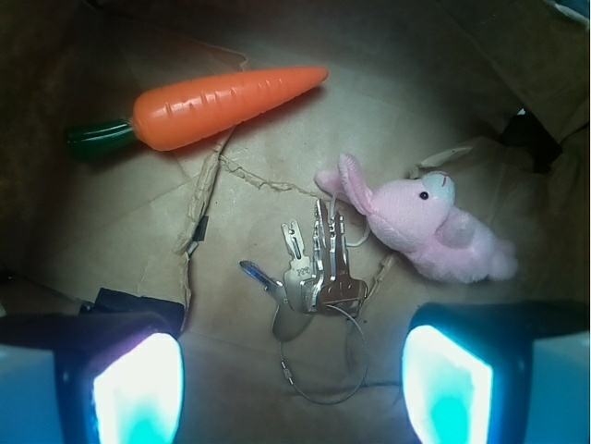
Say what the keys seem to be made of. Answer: Metal
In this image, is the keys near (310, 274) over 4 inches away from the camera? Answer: yes
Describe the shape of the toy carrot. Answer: A long, tapering cone
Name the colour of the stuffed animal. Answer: Pink
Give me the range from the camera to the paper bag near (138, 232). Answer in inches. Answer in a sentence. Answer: In this image, the depth of the paper bag near (138, 232) is roughly 6.3 inches.
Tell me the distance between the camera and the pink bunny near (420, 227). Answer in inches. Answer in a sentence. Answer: The range from the camera to the pink bunny near (420, 227) is 5.2 inches.
